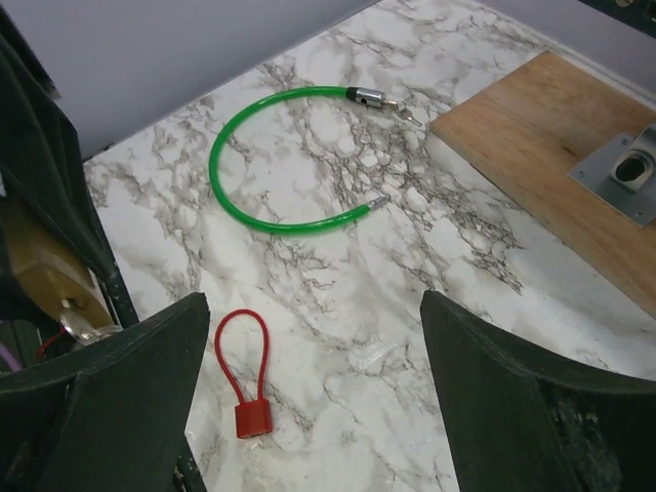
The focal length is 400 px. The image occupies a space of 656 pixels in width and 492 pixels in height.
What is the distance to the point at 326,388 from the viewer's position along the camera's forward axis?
1.364 feet

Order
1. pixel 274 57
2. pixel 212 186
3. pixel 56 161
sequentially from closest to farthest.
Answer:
pixel 56 161
pixel 212 186
pixel 274 57

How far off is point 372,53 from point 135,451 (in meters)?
0.684

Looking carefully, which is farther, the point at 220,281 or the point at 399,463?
the point at 220,281

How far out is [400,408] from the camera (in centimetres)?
39.6

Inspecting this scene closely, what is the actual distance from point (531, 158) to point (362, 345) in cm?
31.3

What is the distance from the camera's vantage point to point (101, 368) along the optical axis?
0.266 ft

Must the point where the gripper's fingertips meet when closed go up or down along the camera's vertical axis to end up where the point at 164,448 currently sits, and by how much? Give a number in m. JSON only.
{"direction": "down", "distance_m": 0.035}

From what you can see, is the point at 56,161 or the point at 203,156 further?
the point at 203,156

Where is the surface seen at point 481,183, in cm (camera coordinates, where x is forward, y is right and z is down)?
(50.6, 19.0, -8.1)

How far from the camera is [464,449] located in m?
0.103

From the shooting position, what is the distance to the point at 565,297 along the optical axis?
0.423 metres

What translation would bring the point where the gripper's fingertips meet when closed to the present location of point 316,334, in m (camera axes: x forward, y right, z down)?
(0.296, -0.010, 0.076)

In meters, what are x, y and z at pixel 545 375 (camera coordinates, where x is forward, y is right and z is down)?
(0.070, 0.038, 0.022)

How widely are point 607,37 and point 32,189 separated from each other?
680 mm

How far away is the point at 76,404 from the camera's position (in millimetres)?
72

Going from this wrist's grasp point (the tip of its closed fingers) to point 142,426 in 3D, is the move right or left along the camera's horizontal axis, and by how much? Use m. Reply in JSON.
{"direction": "left", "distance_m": 0.039}

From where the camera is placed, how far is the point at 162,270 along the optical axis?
517mm

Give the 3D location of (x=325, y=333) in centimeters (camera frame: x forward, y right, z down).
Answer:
(44.4, -0.6, 9.4)

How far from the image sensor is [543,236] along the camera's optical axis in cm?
46.0

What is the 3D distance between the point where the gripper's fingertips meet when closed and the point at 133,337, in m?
0.066

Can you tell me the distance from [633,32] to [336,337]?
53.9 centimetres

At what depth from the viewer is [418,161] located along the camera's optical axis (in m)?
0.538

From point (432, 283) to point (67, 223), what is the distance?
0.368 m

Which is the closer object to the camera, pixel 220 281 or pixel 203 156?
pixel 220 281

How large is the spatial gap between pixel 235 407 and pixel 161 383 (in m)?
0.327

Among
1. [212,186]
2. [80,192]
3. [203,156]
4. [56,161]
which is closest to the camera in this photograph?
[56,161]
